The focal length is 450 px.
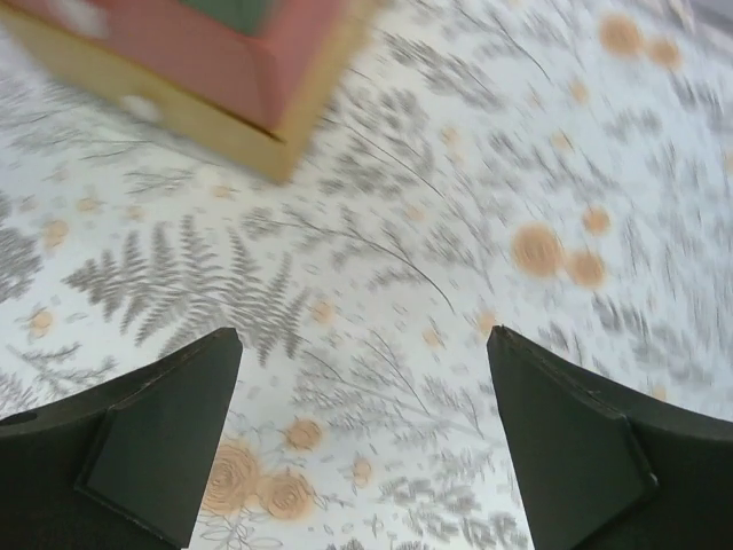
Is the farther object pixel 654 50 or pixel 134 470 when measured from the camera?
pixel 654 50

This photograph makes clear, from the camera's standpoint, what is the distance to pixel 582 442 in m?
0.09

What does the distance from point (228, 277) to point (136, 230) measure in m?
0.07

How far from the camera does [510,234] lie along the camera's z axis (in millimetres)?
331

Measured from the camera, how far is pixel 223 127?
0.26m

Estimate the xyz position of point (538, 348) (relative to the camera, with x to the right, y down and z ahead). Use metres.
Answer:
(0.046, 0.018, 0.119)

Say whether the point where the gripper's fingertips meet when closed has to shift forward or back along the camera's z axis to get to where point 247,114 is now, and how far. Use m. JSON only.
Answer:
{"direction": "forward", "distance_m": 0.076}

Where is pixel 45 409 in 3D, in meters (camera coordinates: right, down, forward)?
(-0.059, 0.024, 0.082)

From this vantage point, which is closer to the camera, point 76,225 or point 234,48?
point 234,48

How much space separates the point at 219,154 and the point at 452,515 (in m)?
0.29

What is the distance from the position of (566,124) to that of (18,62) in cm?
40.2

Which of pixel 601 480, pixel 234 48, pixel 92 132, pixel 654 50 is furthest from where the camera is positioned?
pixel 654 50

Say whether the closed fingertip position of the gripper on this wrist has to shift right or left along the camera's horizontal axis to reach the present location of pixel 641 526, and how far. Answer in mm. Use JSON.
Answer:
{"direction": "right", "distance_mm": 43}

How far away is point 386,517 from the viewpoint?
0.953ft

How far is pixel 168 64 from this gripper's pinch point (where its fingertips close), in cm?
16.4

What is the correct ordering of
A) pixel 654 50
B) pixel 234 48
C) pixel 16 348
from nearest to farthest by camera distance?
pixel 234 48
pixel 16 348
pixel 654 50

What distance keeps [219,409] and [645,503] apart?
0.346 feet

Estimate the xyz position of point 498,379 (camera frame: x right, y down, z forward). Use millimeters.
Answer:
(41, 31, 139)

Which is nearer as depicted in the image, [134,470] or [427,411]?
[134,470]

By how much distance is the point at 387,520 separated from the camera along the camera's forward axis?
29.0 centimetres

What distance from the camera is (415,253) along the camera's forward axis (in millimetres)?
320

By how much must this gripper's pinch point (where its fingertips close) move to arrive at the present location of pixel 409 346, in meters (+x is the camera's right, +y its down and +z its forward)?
(0.031, 0.027, 0.160)

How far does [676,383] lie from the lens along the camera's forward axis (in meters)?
0.33

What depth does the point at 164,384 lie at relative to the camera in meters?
0.10

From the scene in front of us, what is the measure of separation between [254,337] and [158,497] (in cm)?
20.9

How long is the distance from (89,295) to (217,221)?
0.09m

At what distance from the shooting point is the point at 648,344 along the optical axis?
1.082 feet
